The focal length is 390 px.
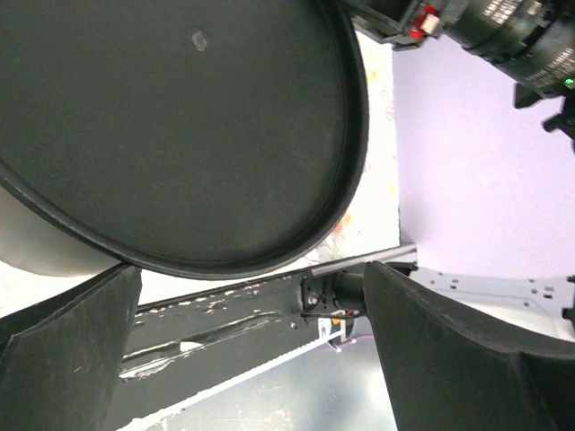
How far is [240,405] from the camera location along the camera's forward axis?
52.7cm

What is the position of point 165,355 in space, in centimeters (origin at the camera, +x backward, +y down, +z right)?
(-44.6, 16.6, -14.5)

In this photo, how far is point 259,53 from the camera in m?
0.212

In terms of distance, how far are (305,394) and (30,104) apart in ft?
1.997

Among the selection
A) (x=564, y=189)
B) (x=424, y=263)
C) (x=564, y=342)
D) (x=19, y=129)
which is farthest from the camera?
(x=424, y=263)

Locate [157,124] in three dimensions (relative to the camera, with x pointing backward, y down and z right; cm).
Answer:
(-16.7, -4.0, -5.8)

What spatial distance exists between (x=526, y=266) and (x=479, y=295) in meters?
0.367

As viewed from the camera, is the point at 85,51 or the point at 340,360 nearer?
the point at 85,51

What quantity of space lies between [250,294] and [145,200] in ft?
1.337

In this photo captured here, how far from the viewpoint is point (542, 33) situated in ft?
0.808

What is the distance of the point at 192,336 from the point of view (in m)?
0.475

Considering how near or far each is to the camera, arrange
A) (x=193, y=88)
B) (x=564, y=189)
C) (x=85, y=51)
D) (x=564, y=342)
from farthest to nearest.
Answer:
(x=564, y=189)
(x=193, y=88)
(x=85, y=51)
(x=564, y=342)

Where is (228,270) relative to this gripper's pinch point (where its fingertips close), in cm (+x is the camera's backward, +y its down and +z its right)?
(-1.9, 0.4, -1.3)

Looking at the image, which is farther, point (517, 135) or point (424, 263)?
point (424, 263)

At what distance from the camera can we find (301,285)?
62.5 centimetres

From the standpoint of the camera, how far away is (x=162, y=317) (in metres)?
0.445

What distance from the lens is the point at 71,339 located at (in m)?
0.090

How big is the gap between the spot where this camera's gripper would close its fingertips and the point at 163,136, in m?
0.072

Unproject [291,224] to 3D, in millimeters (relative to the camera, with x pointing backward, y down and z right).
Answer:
(-207, 5, 2)

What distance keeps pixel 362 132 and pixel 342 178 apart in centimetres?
3.4

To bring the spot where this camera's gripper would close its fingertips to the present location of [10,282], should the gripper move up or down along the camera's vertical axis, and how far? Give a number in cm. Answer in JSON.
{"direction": "down", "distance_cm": 4.1}

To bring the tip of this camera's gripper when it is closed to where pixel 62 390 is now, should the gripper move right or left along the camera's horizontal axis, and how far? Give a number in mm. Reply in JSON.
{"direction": "left", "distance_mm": 40}

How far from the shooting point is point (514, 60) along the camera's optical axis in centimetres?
25.9

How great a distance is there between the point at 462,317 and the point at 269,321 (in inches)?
19.69

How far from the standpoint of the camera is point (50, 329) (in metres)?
0.081

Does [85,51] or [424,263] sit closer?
[85,51]

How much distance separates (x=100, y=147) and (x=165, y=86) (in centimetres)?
4.5
